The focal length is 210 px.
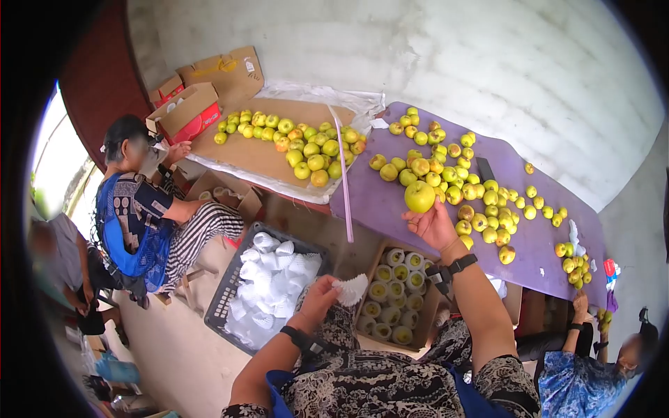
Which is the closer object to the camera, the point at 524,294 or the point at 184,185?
the point at 524,294

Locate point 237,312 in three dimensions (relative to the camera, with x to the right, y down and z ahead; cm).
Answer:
(-45.2, 37.1, 67.3)

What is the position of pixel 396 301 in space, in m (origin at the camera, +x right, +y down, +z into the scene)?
(0.179, 0.372, 0.864)

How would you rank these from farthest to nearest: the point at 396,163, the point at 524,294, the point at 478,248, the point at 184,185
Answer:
the point at 184,185, the point at 524,294, the point at 396,163, the point at 478,248

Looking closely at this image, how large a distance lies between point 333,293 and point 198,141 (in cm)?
111.7

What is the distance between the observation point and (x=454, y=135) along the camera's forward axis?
1.01 meters

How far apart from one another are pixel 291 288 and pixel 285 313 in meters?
0.10

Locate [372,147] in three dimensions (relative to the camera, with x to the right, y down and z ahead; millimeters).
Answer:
(77, -298, 900)

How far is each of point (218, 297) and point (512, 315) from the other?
125.2cm

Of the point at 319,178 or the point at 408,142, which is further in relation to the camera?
the point at 408,142

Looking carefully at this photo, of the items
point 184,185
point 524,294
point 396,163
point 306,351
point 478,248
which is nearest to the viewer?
point 306,351

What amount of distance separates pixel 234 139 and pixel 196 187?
0.39 meters

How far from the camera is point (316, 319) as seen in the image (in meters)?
0.44

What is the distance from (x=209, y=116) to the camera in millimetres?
961

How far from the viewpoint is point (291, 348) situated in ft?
1.20

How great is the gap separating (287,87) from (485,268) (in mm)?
1467

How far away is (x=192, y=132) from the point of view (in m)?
0.87

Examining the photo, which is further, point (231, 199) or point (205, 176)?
point (205, 176)

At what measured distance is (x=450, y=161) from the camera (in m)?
0.90

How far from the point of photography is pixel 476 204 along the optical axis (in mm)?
754

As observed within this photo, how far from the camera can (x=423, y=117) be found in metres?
0.99

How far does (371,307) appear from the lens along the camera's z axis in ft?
2.71

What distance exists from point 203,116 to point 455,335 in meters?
1.56
